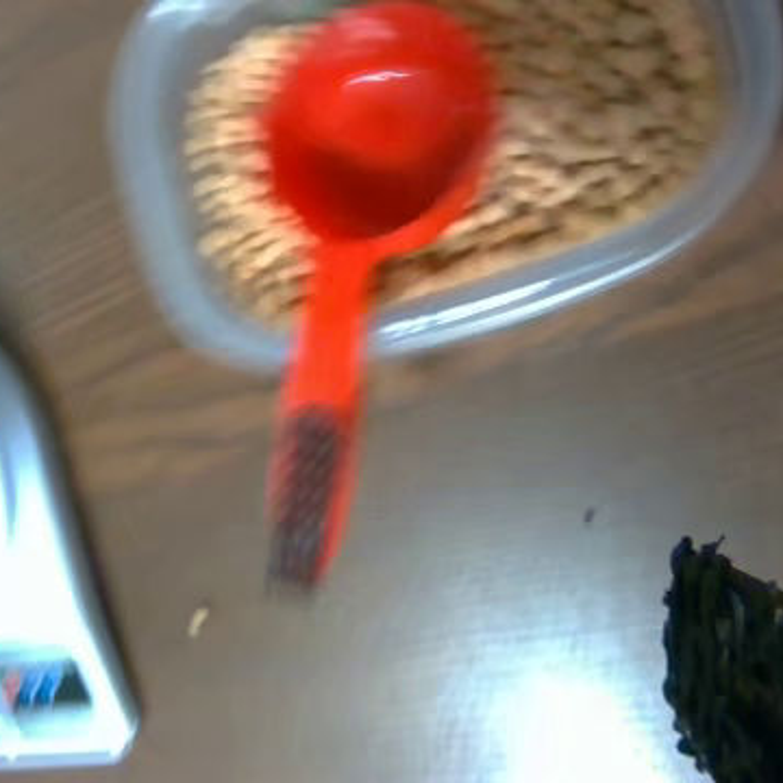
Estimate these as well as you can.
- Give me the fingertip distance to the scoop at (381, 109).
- 15 centimeters.
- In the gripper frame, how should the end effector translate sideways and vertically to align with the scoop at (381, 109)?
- Right: 2 centimeters and up: 6 centimeters.
